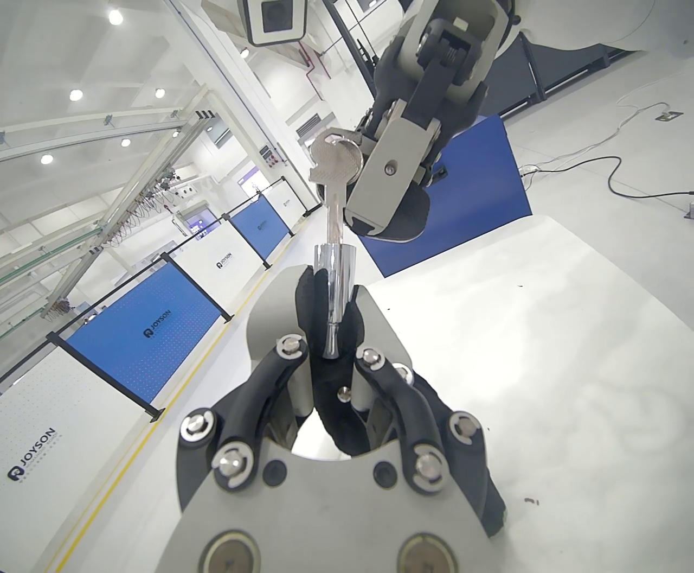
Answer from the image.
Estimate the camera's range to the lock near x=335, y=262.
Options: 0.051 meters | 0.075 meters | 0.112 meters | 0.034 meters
0.112 meters
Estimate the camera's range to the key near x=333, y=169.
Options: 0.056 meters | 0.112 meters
0.112 meters
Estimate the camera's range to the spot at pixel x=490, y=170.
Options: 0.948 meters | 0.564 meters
0.564 meters
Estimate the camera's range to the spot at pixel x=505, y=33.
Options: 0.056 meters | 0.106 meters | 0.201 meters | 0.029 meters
0.106 meters
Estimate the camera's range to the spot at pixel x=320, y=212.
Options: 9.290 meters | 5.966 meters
5.966 meters
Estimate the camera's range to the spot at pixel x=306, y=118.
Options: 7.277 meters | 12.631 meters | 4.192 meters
7.277 meters
